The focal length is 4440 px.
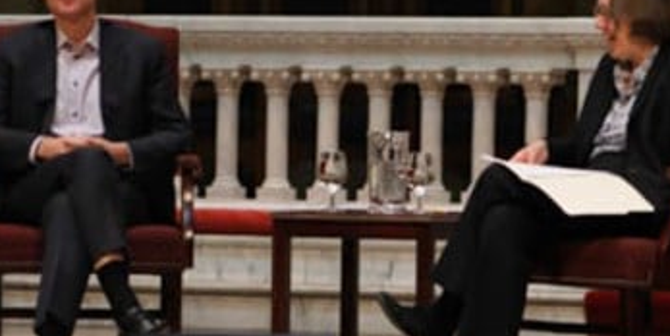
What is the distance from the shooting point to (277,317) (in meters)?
12.4

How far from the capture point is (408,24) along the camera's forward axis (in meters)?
16.6

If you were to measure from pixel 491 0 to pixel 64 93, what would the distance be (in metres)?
11.1

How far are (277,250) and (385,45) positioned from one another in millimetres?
4421

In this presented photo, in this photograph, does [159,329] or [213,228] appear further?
[213,228]

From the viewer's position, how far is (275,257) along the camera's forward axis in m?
12.4

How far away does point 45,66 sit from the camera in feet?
41.7

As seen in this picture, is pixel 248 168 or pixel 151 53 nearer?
pixel 151 53

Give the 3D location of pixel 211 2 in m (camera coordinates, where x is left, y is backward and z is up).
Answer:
(0.66, -23.58, 0.88)

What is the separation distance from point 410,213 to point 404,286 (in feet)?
14.6

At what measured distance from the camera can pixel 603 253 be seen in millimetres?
11762

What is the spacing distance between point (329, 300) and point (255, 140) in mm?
5589

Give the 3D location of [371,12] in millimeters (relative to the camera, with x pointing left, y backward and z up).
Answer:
(-196, -23733, 831)

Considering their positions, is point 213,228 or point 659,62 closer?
point 659,62

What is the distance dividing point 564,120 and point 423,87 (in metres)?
4.59

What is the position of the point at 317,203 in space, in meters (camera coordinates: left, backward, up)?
(0.07, -16.79, -0.14)

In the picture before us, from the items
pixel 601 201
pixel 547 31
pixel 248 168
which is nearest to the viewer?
pixel 601 201

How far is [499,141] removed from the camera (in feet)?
71.7

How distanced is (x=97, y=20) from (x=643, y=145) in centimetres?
178

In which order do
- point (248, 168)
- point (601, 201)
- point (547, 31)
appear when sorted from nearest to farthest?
point (601, 201) < point (547, 31) < point (248, 168)

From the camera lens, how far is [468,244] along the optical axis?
1173 cm

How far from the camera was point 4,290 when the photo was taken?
17106mm

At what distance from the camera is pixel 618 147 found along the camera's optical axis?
1219cm
